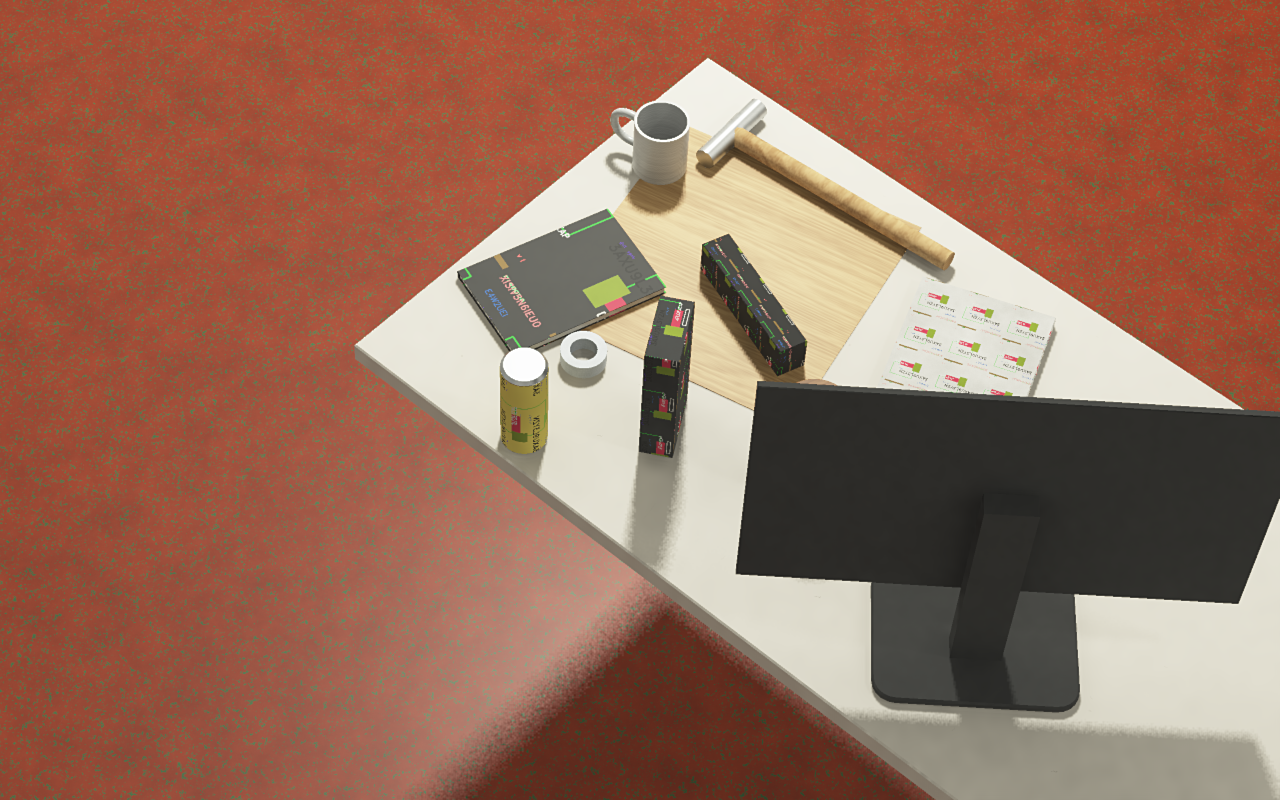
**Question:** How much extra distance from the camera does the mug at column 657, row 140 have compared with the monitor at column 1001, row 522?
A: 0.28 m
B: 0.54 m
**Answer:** B

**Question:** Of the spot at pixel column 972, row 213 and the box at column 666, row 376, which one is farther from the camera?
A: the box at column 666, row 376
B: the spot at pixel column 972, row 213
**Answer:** B

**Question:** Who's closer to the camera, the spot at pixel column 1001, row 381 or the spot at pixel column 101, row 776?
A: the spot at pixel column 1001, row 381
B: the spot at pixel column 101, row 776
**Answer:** A

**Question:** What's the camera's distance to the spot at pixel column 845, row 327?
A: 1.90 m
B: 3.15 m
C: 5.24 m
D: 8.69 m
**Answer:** B

